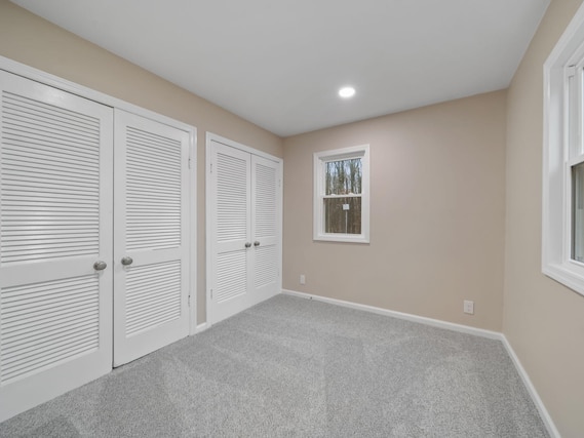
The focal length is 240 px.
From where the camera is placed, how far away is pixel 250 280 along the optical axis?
329 cm

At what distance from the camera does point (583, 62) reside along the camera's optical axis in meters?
1.23

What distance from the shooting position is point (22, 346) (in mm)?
1575

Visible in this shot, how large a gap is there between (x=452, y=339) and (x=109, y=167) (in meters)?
3.39

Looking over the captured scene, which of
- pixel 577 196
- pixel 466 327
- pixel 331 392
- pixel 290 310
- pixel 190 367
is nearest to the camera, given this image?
pixel 577 196

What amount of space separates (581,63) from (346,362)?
246cm

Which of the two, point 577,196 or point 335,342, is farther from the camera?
point 335,342

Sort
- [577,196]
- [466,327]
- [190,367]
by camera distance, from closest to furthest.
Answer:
[577,196]
[190,367]
[466,327]

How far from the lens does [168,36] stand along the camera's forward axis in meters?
1.77

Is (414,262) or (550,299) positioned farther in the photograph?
(414,262)

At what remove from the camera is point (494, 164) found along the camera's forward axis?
2.29 metres

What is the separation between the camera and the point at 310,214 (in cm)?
357

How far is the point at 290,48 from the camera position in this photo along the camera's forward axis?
1836mm

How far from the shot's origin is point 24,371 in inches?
62.2

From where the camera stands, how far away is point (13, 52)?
154 cm

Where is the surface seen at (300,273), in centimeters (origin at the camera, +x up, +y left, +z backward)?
(-82, -14, -366)

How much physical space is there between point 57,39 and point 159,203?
1.26m

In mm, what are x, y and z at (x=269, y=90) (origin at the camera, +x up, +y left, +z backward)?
(1293, 218, -2457)

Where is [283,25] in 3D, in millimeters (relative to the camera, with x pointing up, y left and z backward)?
(1286, 48, -1612)

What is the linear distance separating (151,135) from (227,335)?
202 cm

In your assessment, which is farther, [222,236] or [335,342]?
[222,236]

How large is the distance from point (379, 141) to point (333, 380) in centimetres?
257

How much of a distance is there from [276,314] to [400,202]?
6.65 feet
